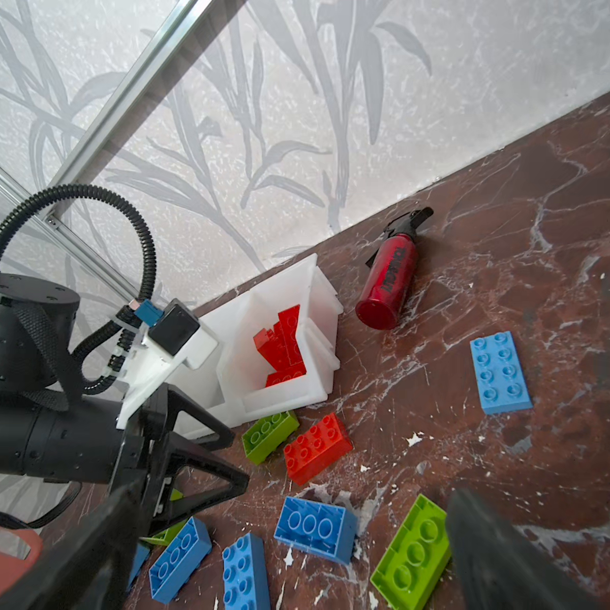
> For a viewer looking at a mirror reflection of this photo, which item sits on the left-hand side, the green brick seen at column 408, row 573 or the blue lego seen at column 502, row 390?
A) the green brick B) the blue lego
B
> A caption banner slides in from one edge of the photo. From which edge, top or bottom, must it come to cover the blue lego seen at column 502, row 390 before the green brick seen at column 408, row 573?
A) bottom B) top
B
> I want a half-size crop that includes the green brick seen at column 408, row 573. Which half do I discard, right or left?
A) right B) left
B
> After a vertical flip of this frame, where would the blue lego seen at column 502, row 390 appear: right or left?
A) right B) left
A
